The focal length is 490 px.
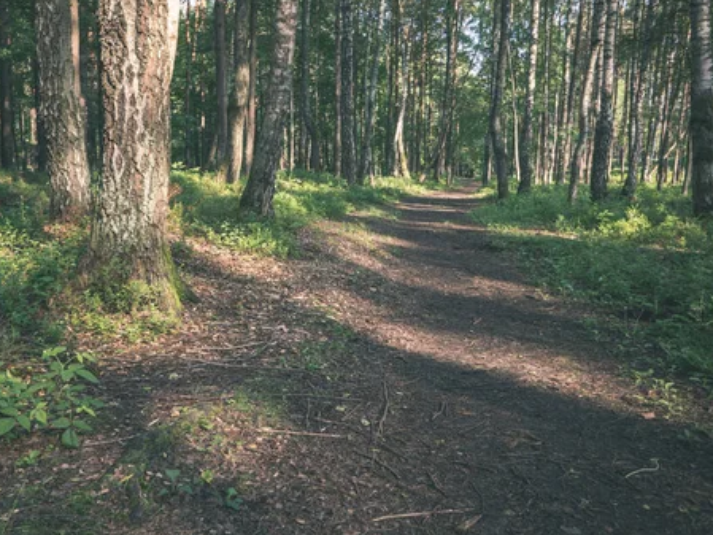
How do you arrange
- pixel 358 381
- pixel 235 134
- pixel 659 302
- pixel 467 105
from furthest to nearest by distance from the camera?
pixel 467 105, pixel 235 134, pixel 659 302, pixel 358 381

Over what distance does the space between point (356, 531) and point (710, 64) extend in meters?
13.2

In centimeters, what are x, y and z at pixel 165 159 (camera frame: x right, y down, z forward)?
(-213, -121, 537)

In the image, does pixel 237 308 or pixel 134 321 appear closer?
pixel 134 321

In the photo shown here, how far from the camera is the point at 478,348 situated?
615 cm

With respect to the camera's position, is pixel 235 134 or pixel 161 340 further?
pixel 235 134

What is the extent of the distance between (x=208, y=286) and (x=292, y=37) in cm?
622

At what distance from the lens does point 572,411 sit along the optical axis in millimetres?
4521

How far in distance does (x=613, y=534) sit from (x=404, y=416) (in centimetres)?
175

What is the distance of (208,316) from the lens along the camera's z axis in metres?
5.80

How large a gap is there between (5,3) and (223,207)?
16059 mm

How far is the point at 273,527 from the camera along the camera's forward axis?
2.89 meters

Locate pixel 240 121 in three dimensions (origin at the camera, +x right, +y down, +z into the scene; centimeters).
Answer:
(-357, -447, 1493)

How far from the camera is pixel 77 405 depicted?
141 inches

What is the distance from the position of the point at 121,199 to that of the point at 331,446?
3.40m

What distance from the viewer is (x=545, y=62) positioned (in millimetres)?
30953

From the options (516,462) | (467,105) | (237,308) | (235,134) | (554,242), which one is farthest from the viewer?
(467,105)

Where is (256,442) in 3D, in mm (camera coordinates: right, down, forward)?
(-755, 1310, 3641)

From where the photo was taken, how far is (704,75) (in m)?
11.6

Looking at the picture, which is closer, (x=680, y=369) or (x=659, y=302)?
(x=680, y=369)

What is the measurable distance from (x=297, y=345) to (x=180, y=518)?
2778 millimetres

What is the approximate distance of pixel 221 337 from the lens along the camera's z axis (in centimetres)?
538

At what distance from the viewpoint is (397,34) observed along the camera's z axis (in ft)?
98.5
